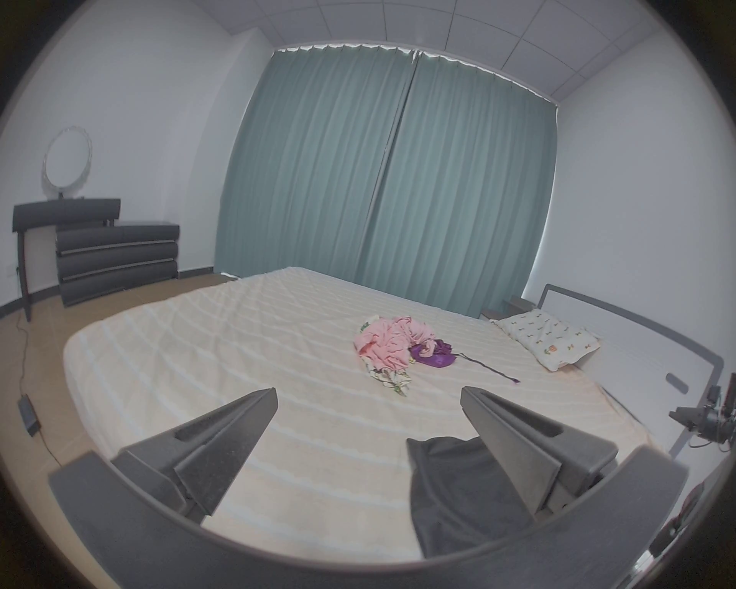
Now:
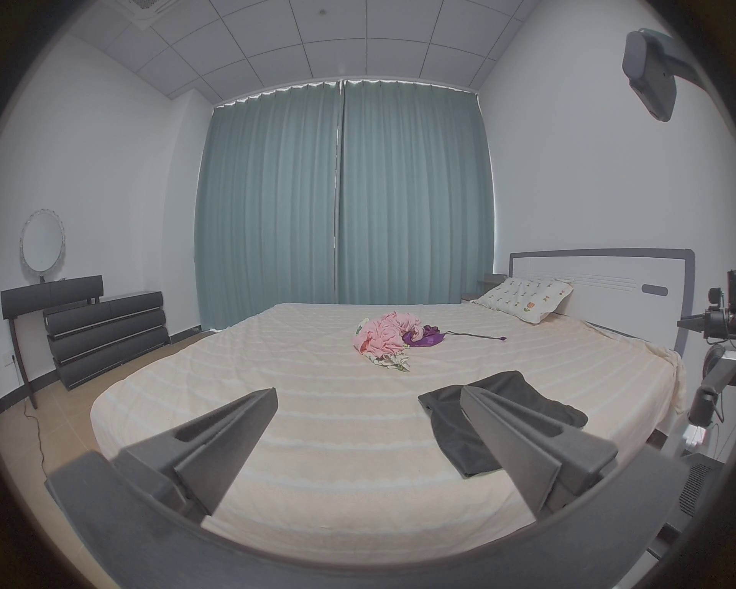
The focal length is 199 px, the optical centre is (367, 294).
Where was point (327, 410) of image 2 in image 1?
[298, 425]
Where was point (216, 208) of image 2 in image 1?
[253, 152]
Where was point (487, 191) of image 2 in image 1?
[542, 209]
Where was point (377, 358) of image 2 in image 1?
[375, 369]
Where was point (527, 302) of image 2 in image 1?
[550, 343]
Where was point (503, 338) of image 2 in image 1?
[516, 380]
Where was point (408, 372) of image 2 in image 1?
[404, 397]
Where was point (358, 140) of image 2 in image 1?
[420, 115]
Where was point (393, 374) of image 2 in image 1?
[387, 395]
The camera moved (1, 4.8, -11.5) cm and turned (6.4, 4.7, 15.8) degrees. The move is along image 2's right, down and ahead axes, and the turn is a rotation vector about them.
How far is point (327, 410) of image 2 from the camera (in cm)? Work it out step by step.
In image 1: (298, 425)
Lens distortion: too large to triangulate
Depth by eye ≈ 38.4 cm
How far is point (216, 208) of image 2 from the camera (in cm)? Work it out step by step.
In image 1: (253, 152)
Lens distortion: too large to triangulate
Depth by eye ≈ 174.9 cm
